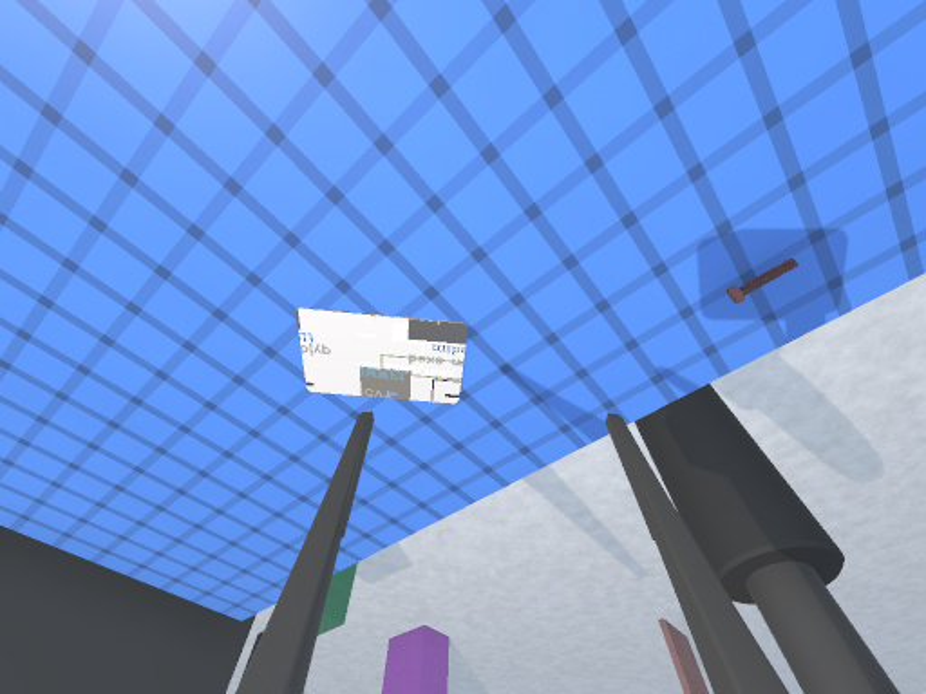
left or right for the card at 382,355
Left.
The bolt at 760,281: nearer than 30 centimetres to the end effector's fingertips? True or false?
True
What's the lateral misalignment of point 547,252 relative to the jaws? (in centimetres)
Around 2.9 centimetres right.
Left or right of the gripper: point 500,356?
I'd say right.
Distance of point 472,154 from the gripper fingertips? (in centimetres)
Roughly 10.3 centimetres.
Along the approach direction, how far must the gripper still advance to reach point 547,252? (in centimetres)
About 7.8 centimetres, forward only.
